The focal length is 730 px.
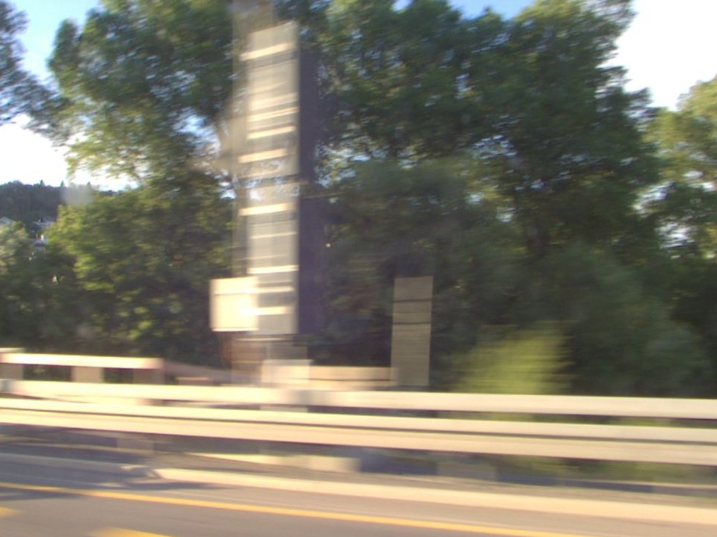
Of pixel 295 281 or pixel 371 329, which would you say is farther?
pixel 371 329

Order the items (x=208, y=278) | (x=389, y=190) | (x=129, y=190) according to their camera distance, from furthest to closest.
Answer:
(x=129, y=190), (x=208, y=278), (x=389, y=190)

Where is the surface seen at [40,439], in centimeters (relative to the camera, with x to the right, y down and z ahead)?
(-437, 224, 947)

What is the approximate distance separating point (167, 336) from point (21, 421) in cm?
3040

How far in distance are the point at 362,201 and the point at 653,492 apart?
29.9 m

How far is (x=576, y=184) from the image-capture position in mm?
57909

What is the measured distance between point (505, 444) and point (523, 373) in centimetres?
438

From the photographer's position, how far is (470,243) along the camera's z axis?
39.9 meters

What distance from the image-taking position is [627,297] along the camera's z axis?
3980 centimetres

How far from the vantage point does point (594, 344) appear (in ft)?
133

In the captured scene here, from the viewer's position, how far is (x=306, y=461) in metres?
8.04

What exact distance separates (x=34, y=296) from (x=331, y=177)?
1149 inches

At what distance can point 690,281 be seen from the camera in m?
61.7

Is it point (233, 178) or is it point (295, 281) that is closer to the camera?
point (295, 281)

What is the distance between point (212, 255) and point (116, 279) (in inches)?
279

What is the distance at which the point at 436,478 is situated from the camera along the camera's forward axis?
7.85m

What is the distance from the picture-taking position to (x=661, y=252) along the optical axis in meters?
53.2

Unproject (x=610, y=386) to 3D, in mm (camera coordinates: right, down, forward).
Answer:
(13041, 6028, 40344)

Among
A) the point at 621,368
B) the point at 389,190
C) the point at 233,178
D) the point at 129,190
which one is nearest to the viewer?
the point at 233,178

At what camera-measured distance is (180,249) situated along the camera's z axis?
42.5m

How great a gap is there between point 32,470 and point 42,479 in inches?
19.1

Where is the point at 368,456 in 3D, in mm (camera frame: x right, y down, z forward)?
(114, 2114, 8527)

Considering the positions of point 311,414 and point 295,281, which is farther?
point 295,281
